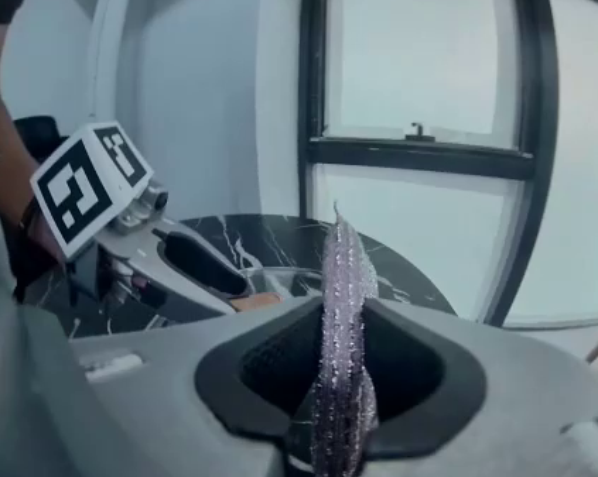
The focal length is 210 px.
Prompt: Need depth of point (222,243) from the camera. Roughly is fine.
Response: 51 cm

Prompt: Say how far point (276,62) is from point (396,182). Roughly is fine.
Response: 62 cm

Prompt: Q: distance between point (430,199) and point (447,120)? Roughly is fine.
Response: 32 cm

Prompt: Compute the depth of point (430,199) in camera coordinates. Roughly is fine.
Response: 73 cm

Prompt: Between point (304,127) and point (276,13), which is at greater depth?
Response: Point (304,127)

